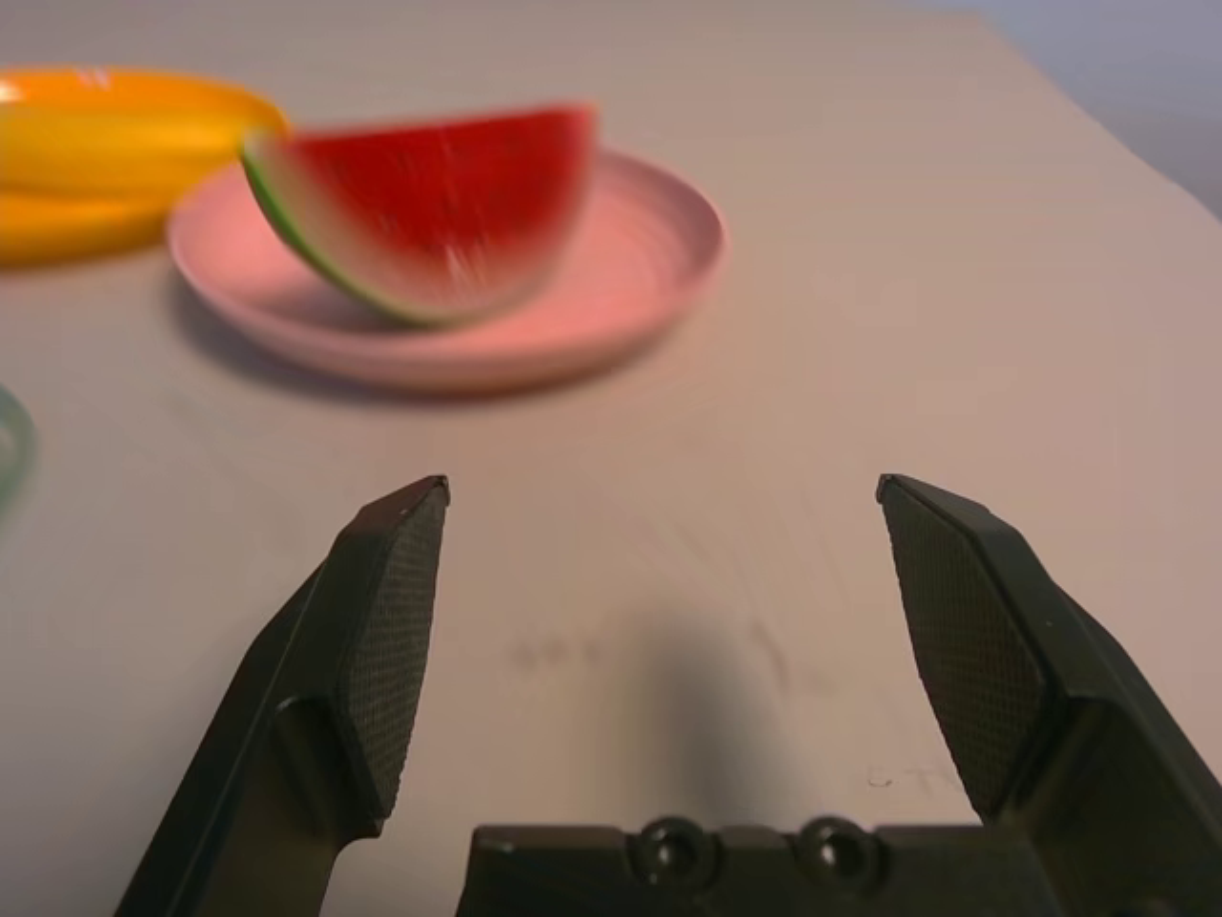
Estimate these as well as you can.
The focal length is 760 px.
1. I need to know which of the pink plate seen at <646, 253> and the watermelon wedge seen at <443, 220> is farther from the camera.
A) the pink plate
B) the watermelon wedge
A
